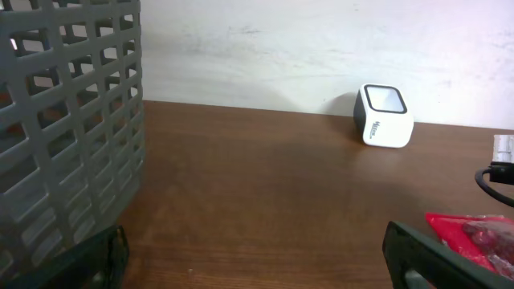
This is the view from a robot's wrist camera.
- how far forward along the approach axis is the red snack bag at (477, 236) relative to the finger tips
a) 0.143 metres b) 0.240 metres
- a
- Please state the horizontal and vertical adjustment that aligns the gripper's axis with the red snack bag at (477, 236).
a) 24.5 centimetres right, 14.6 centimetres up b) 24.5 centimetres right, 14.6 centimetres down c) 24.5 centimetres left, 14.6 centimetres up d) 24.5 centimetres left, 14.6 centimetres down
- b
